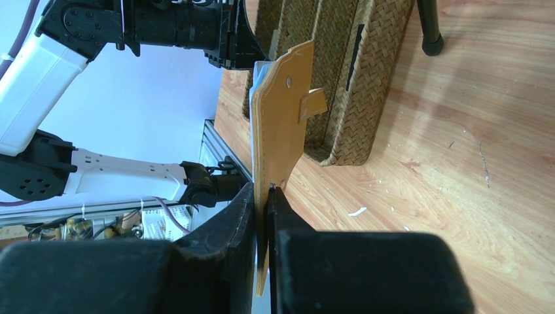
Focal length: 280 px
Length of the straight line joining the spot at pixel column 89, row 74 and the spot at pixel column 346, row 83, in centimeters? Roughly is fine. Estimated: 63 cm.
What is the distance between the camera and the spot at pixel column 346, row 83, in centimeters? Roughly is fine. Roughly 38 cm.
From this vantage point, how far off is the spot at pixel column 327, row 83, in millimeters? The camera is 384 mm from the spot at pixel column 327, row 83.
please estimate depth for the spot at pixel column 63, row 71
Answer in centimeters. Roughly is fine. 33 cm or so.
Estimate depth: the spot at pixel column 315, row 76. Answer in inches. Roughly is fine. It's about 15 in away.
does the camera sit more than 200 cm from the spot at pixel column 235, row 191 No.
